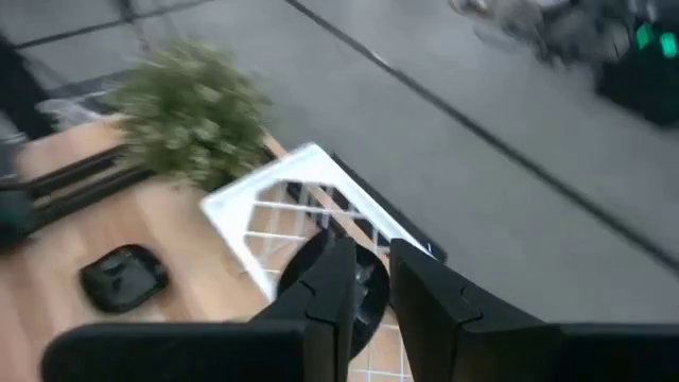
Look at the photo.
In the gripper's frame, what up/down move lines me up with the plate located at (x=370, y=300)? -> down: 4.6 inches
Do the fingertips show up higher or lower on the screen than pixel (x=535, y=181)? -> lower
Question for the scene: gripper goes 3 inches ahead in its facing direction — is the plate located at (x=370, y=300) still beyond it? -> yes
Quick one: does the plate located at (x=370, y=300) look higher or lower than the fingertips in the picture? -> lower
